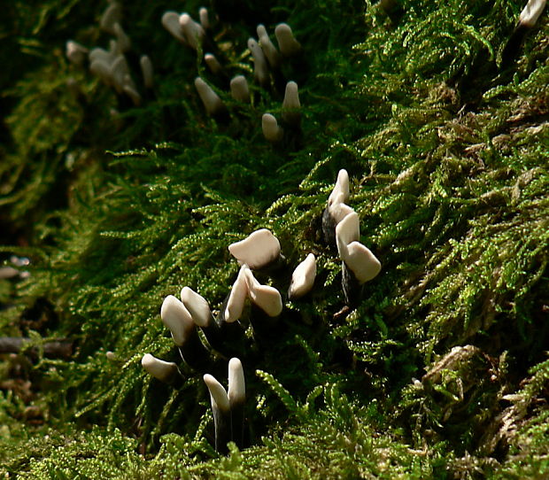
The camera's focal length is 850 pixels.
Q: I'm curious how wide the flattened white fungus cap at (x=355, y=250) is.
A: 0.2 inches
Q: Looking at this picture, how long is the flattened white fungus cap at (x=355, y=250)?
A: 0.6 inches
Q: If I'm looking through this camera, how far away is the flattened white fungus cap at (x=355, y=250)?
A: 7.3 inches
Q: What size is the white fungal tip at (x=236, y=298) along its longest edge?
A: 0.5 inches
